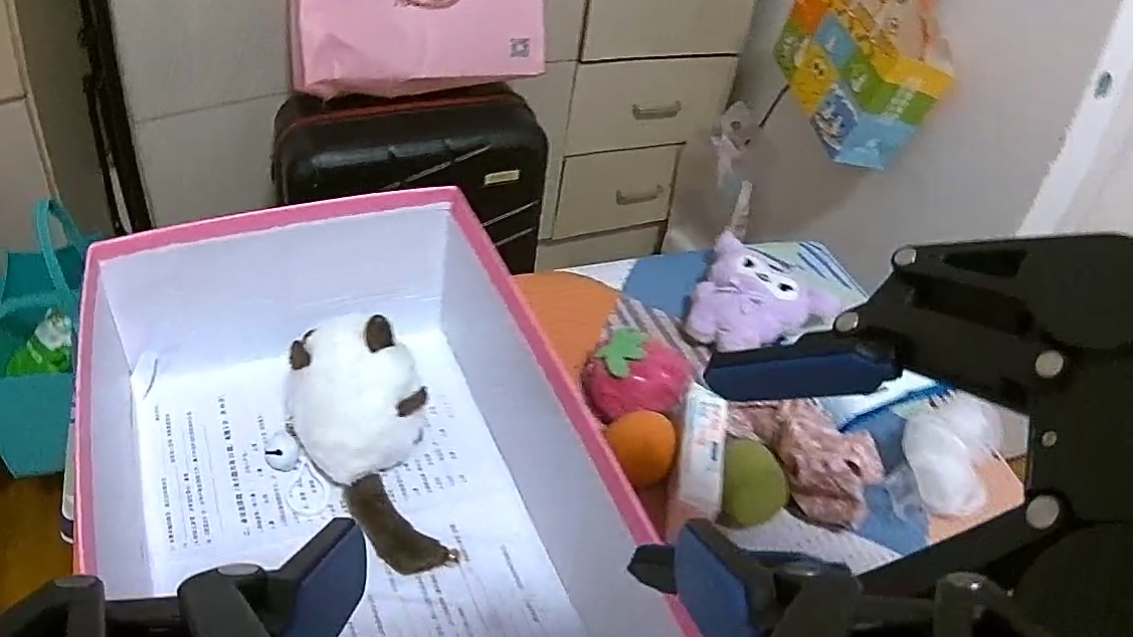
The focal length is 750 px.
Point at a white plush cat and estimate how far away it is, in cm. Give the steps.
Pixel: (350, 407)
Edges: (340, 317), (384, 562)
Size in the image = √((384 − 340)² + (562 − 317)²) = 249 px
True size ≈ 12.4 cm
Distance from the camera = focal length × true size / size in the image = 750 × 12.4 / 249 = 37.3 cm
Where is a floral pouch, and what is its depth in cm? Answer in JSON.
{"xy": [817, 457], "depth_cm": 36.7}
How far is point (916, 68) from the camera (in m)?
0.81
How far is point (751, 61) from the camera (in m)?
1.25
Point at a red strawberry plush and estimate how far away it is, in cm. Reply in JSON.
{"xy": [636, 372], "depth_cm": 42.4}
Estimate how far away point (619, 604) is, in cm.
29.4
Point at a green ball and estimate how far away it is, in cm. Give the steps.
Pixel: (754, 487)
Edges: (750, 527), (759, 440)
Size in the image = √((759 − 750)² + (527 − 440)²) = 87 px
True size ≈ 4.7 cm
Distance from the camera = focal length × true size / size in the image = 750 × 4.7 / 87 = 40.5 cm
